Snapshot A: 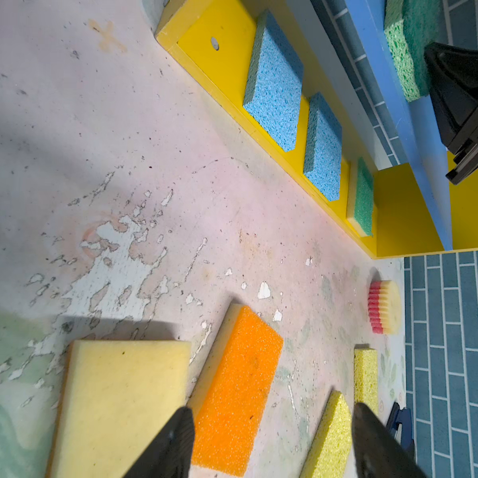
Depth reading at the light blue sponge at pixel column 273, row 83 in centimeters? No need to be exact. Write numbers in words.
Twenty-nine centimetres.
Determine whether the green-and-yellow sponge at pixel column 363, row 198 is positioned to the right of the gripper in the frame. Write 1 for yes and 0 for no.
1
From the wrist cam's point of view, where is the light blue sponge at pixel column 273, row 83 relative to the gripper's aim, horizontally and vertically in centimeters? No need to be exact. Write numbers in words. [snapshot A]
Right: one centimetre, then up: twelve centimetres.
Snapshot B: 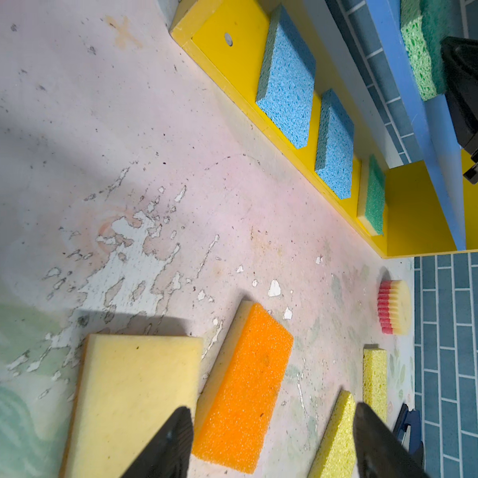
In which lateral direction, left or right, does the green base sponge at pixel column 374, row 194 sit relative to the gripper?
Right.
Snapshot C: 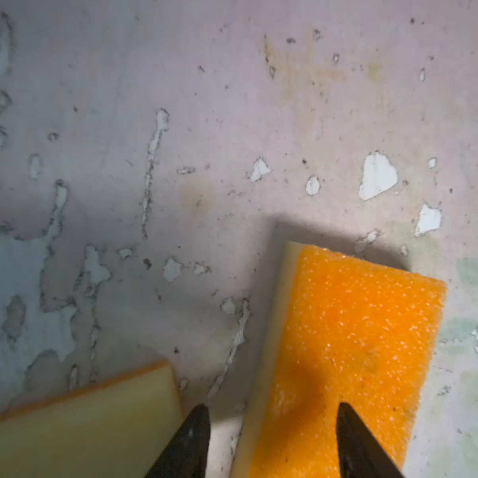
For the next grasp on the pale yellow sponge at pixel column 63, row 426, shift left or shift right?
Left.
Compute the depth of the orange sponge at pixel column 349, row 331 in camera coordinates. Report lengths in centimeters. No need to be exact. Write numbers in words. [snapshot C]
Ten centimetres.
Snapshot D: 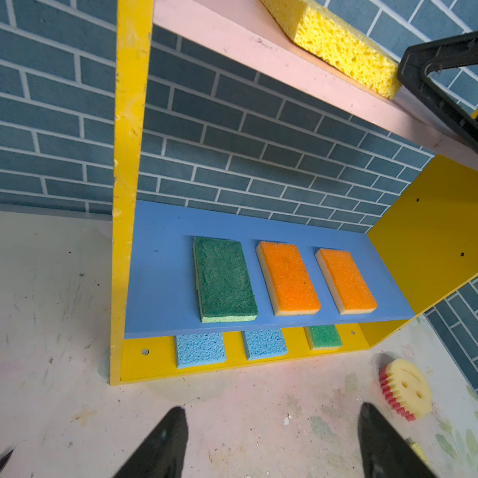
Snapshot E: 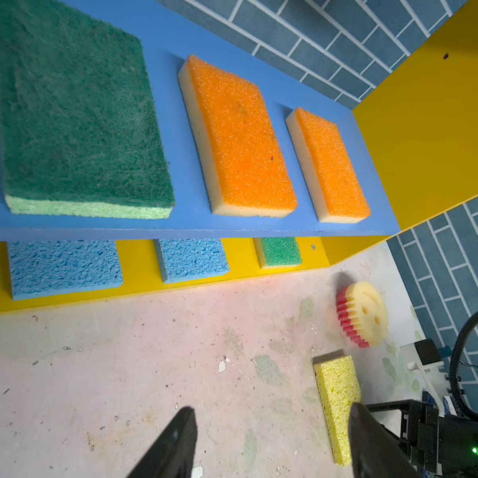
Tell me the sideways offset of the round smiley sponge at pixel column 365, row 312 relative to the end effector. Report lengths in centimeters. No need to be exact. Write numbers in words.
Right: seventeen centimetres.
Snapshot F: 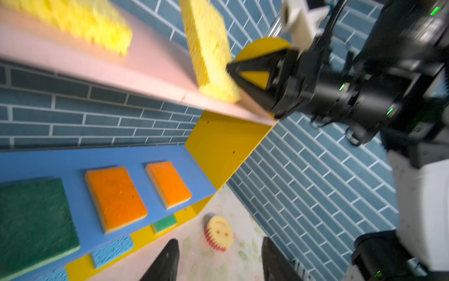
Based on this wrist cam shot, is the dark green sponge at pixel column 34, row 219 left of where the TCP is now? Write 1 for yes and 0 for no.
1
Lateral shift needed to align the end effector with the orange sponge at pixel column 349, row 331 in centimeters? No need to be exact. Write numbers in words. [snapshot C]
Right: three centimetres.
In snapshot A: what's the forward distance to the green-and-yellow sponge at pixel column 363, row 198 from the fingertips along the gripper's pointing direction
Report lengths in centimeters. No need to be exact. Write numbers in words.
Forty centimetres.
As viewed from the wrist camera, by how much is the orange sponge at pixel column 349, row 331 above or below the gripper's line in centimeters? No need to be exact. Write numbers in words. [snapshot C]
Up: two centimetres.
